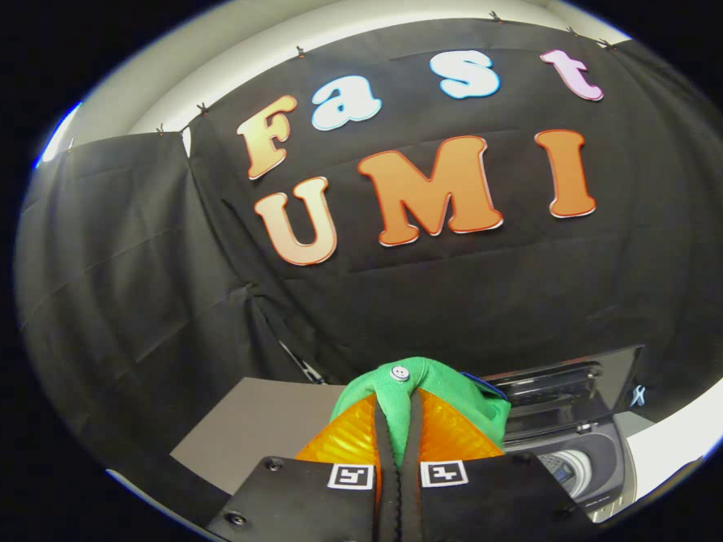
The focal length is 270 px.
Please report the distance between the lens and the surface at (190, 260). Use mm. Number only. 908
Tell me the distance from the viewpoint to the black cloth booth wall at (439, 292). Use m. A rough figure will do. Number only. 0.83
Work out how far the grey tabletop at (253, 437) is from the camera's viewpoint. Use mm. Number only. 340
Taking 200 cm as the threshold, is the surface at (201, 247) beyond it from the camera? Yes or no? no
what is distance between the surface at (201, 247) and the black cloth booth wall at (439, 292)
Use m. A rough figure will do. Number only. 0.94
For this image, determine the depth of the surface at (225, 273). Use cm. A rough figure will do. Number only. 103
